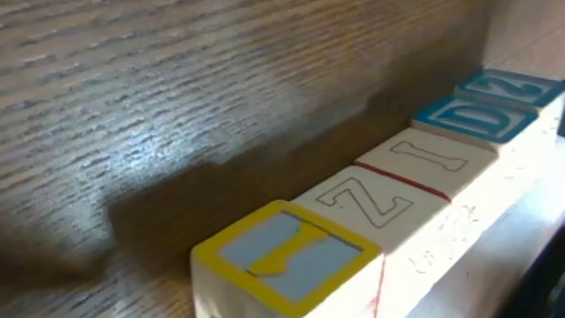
> What is the depth value of the point at (206,238)?
(a) 18 cm
(b) 10 cm
b
> How far off is the point at (333,114) from whoever took this picture?
(a) 18 cm
(b) 13 cm
(c) 9 cm
(d) 25 cm
b
> depth of the point at (28,135)
(a) 7 cm
(b) 15 cm
(c) 3 cm
a
> How far off is the point at (231,119) from whoever took this picture?
(a) 30 cm
(b) 53 cm
(c) 10 cm
(d) 17 cm
c
> The point at (254,183) closer than 6 cm to the lens?
(a) Yes
(b) No
b
> What's the depth of the point at (436,228) in this frame?
(a) 3 cm
(b) 25 cm
(c) 6 cm
(d) 12 cm
d
> How long would a straight line from the point at (206,238) to the point at (436,228) be?
(a) 3 cm
(b) 6 cm
b
